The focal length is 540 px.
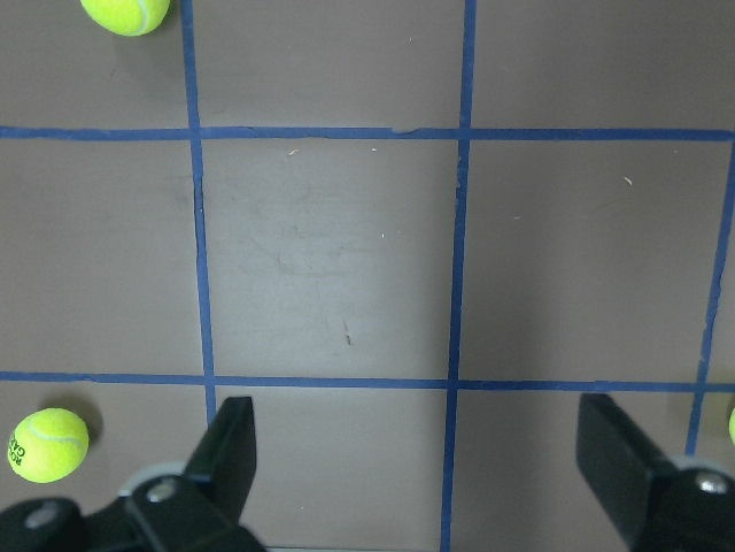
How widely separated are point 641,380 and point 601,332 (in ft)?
0.211

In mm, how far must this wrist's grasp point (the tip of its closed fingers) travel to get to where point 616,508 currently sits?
59

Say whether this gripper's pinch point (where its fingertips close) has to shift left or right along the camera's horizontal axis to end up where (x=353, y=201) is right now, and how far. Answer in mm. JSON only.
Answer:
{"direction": "left", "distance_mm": 33}

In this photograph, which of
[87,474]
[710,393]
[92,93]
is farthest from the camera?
[87,474]

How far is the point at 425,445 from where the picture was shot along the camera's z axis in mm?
540

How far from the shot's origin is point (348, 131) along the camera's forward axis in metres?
0.474

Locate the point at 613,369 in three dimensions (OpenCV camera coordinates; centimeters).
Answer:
(22.8, 9.2, 51.7)

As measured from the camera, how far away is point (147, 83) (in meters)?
0.468

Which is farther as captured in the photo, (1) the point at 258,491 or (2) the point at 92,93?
(1) the point at 258,491

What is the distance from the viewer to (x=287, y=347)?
520 mm

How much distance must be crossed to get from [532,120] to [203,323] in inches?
13.99

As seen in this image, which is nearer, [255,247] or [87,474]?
[255,247]

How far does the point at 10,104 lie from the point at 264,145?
22.8cm

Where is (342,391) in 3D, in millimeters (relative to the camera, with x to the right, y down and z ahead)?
(-34, 115, 529)

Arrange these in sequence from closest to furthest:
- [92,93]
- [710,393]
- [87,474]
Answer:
1. [92,93]
2. [710,393]
3. [87,474]

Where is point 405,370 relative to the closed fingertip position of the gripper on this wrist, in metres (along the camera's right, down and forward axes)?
(0.017, 0.055, 0.363)

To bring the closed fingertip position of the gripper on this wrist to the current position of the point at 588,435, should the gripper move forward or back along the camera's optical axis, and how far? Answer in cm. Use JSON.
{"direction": "back", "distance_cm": 2.2}

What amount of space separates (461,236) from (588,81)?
0.170 metres

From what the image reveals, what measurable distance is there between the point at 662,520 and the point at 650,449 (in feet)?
0.107

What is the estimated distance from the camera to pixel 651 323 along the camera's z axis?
50.6cm

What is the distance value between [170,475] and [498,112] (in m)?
0.430

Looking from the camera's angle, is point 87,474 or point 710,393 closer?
point 710,393

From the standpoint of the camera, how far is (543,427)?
0.533 m

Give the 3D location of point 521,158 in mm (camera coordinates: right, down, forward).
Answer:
(128, -103, 475)

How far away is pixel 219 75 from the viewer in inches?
18.31

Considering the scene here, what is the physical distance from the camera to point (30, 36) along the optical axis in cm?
46.1

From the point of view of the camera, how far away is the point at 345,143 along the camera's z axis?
476 mm
